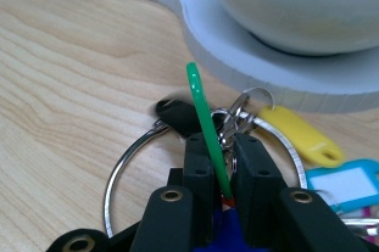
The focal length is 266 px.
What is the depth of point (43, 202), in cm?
12.0
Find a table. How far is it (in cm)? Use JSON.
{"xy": [15, 122], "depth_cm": 14.5}
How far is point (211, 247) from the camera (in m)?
0.09
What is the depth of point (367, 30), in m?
0.11
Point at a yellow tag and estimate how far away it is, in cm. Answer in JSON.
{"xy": [301, 134], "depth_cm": 13.4}
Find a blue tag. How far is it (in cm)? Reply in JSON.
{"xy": [350, 179], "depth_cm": 11.9}
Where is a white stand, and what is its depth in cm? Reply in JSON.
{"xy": [307, 78], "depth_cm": 14.2}
